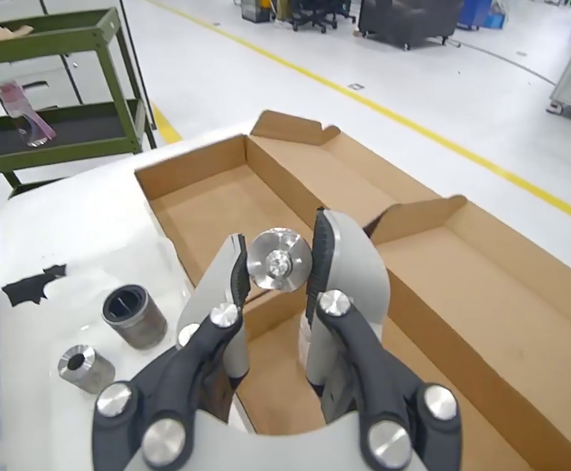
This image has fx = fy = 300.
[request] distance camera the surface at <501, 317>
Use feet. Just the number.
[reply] 1.1
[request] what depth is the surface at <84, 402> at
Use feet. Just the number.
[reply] 1.1
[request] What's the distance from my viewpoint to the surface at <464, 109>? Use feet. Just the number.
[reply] 6.8
